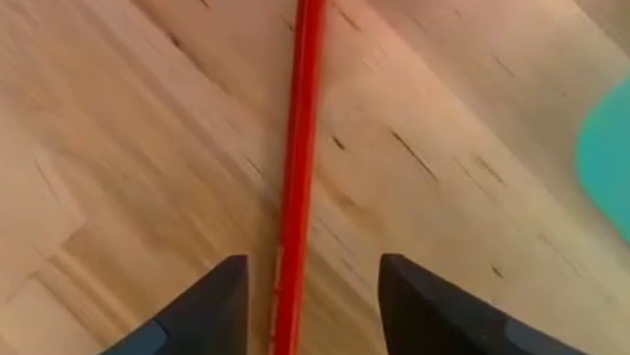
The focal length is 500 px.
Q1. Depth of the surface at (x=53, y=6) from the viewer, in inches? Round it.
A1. 5 inches

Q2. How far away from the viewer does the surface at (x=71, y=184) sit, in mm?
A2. 130 millimeters

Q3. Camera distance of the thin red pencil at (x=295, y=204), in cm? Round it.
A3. 14 centimeters

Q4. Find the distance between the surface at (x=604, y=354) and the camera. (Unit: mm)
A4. 149 millimeters

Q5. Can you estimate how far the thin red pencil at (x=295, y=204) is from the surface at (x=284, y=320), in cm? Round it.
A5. 3 centimeters

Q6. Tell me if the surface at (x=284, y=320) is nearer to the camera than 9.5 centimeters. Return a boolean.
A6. false

